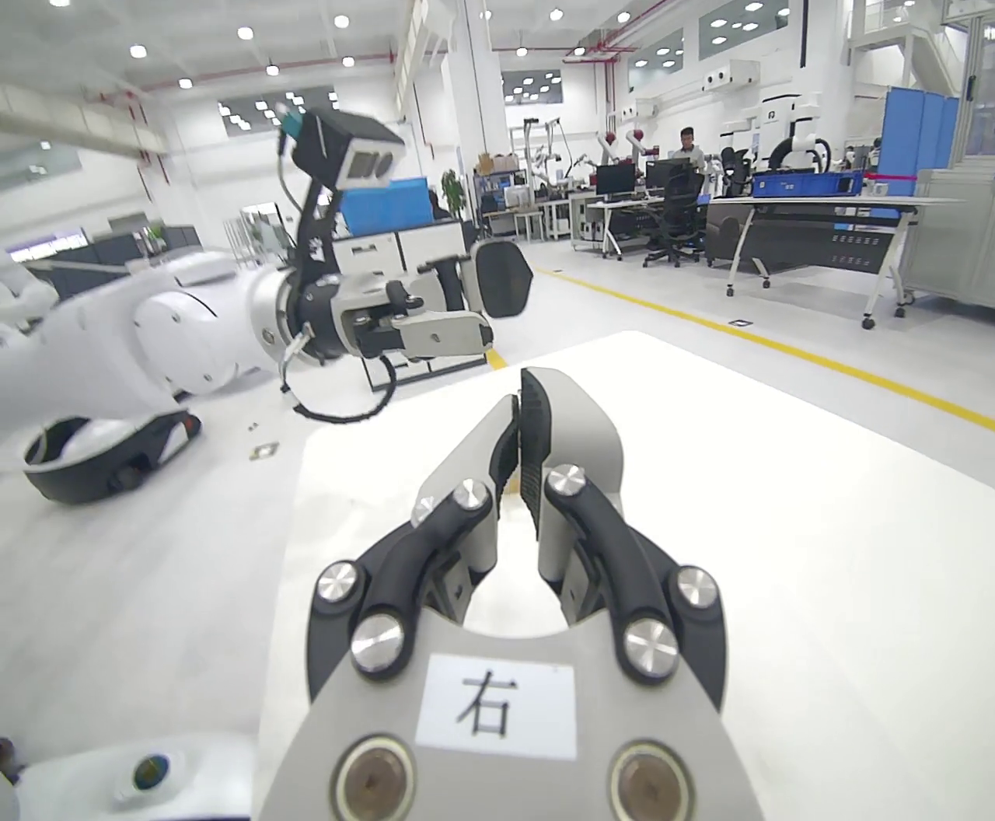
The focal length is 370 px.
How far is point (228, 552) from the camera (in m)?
1.34
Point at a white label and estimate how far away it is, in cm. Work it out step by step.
Position in the image: (478, 705)
Edge pixels: (422, 700), (575, 714)
Apparent size = √((575 − 422)² + (714 − 700)²) = 154 px
Physical size ≈ 2.5 cm
Distance from the camera = focal length × physical size / apparent size = 370 × 2.5 / 154 = 6.0 cm
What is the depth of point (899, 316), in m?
2.29
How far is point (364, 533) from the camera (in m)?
0.40
